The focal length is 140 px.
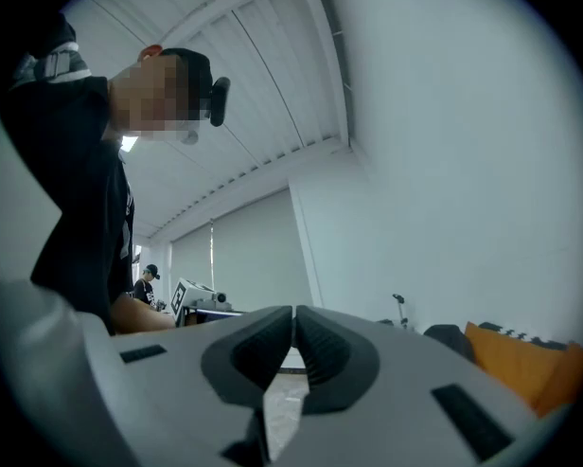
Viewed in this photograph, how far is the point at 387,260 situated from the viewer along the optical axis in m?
1.233

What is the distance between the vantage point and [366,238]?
53.69 inches

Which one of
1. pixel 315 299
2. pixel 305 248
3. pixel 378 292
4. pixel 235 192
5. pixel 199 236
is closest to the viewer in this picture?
pixel 378 292

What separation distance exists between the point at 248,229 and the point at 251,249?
32.4 cm

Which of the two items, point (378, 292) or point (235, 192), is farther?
point (235, 192)

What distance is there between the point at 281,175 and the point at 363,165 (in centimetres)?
110.3

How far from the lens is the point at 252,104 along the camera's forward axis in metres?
1.161

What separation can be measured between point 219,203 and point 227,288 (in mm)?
1395

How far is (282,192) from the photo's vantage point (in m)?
2.093

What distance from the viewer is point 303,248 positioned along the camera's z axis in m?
1.571

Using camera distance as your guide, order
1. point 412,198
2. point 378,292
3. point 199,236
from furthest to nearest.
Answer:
point 199,236
point 378,292
point 412,198

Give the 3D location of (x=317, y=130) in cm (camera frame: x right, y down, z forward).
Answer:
(33.7, -133.9, 160.5)

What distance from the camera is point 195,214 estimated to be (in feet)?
7.771

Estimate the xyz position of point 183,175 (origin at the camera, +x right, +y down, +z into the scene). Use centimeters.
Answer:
(-164.9, -88.0, 178.5)

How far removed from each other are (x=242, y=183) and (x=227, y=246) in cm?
104.2

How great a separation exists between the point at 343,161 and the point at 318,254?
4.050 feet

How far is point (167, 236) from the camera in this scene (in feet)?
9.218

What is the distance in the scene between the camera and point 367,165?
1.513 metres

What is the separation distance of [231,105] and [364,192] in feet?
5.649

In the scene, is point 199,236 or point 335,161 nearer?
point 335,161

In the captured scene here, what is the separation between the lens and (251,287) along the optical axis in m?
1.871

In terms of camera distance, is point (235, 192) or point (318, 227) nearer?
point (318, 227)

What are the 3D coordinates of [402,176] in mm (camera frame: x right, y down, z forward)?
(915, -468, 958)
